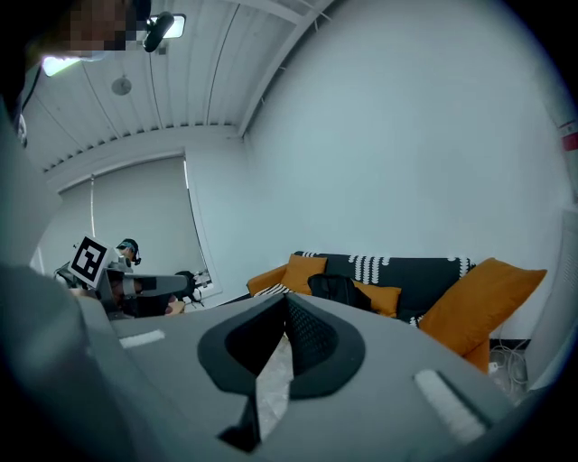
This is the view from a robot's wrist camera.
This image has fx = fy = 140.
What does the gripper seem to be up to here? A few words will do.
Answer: Holding or reaching for something pale
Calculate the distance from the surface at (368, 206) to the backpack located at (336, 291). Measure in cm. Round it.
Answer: 68 centimetres
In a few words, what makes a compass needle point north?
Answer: Earth's magnetic field
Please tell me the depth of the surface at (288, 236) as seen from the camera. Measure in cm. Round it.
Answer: 168 centimetres
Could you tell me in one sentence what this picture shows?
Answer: A wide-angle view past a dark gripper over a grey surface shows a white-walled room with a sofa, orange cushions, and a person in a cap near a black-and-white square marker.
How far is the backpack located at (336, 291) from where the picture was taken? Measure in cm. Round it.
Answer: 48 centimetres
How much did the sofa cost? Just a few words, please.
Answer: Can't tell from a photo
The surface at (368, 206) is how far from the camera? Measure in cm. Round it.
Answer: 87 centimetres
